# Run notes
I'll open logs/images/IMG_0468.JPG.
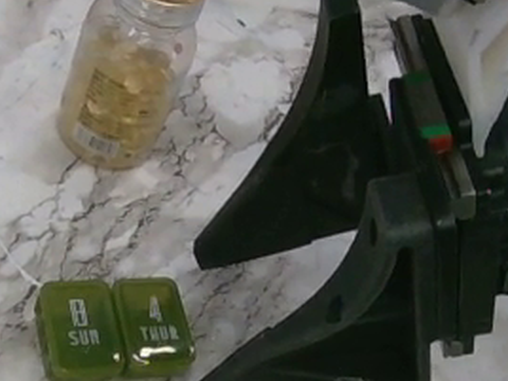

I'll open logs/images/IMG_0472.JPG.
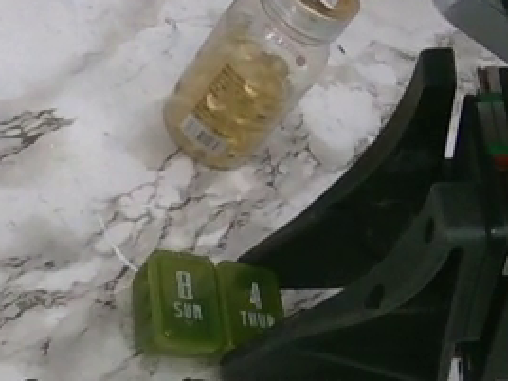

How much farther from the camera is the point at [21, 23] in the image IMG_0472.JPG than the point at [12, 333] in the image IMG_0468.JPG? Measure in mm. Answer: 68 mm
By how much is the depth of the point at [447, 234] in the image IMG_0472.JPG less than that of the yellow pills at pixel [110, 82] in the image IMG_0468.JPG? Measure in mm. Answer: 116 mm
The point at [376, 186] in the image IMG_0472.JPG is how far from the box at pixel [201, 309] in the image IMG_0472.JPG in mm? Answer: approximately 78 mm
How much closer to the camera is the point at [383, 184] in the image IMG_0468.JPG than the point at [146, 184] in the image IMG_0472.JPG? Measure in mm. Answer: 137 mm
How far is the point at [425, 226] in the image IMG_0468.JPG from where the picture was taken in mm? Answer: approximately 197 mm
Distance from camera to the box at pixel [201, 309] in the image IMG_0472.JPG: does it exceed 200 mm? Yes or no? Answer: yes
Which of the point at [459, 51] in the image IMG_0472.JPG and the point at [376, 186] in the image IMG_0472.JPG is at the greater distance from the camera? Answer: the point at [459, 51] in the image IMG_0472.JPG
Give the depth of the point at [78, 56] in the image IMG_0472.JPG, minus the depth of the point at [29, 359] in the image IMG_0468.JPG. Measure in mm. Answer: 81 mm
